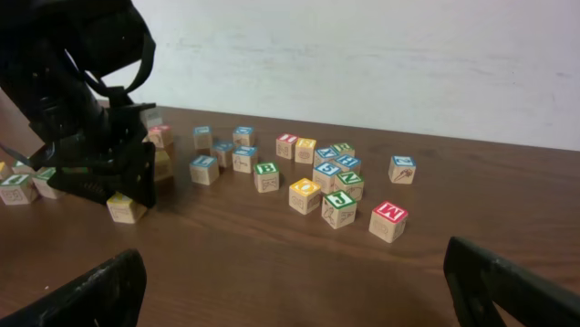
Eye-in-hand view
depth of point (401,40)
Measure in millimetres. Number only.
519

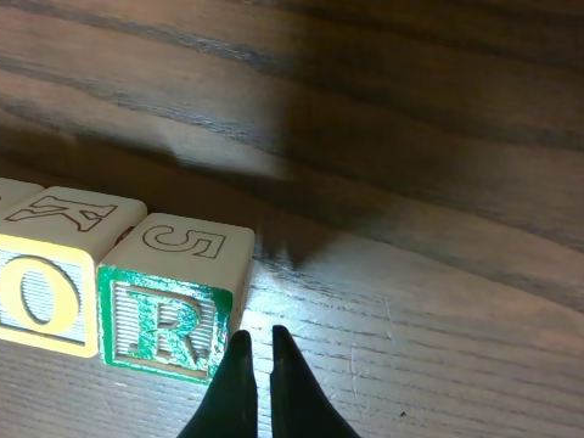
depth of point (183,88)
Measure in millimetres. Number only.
94

